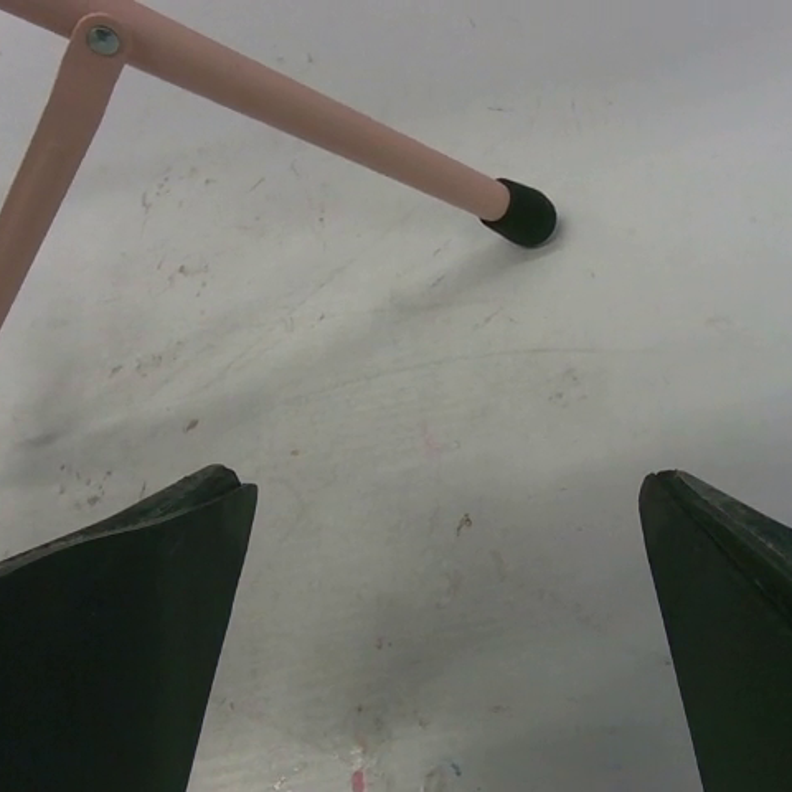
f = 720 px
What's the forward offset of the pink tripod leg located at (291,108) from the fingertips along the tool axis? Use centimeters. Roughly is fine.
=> around 9 centimetres
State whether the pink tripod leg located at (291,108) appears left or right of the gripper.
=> left
